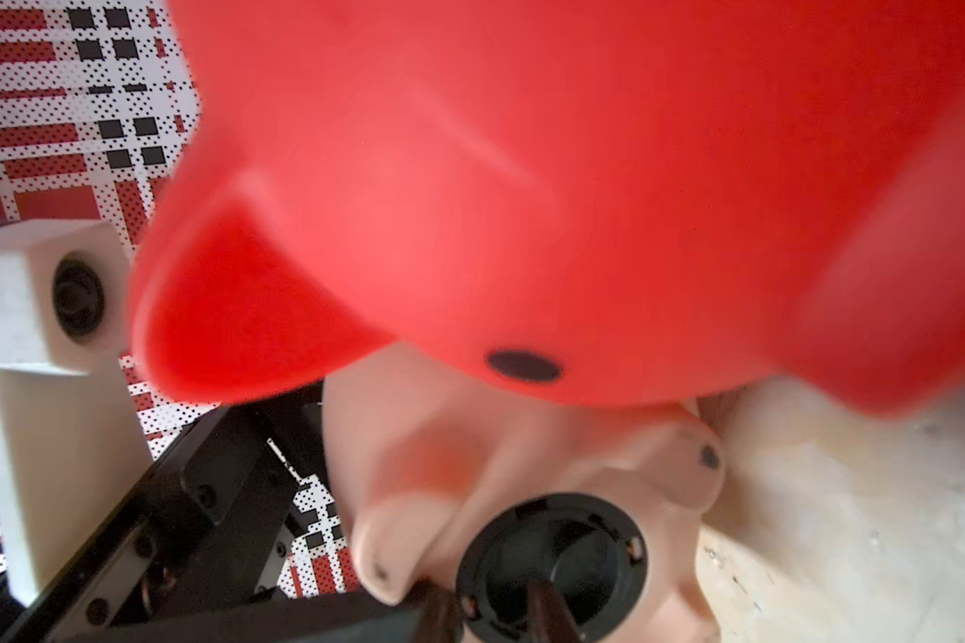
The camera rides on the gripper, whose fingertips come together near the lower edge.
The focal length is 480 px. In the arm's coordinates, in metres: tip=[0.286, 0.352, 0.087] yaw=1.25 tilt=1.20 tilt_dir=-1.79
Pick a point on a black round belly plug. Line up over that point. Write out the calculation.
Black round belly plug: pixel (569, 567)
Spot straight below the gripper: (638, 564)
Gap right in the image ≈ -0.007 m
Gap up in the image ≈ -0.002 m
Image right, in the arm's axes = (cos(yaw), sin(yaw)) = (cos(1.25), sin(1.25)) = (0.315, 0.949)
Image up, in the arm's axes = (-sin(yaw), cos(yaw)) = (-0.949, 0.315)
Move = gap right × image right + gap up × image up = -0.007 × (0.315, 0.949) + (-0.002) × (-0.949, 0.315) = (0.000, -0.007) m
Goal = tip + move = (0.286, 0.352) + (0.000, -0.007) = (0.286, 0.345) m
Length of the move = √(0.000² + (-0.007)²) = 0.007 m
Lined up before the move (within 0.02 m)? 0.007 < 0.02, so yes
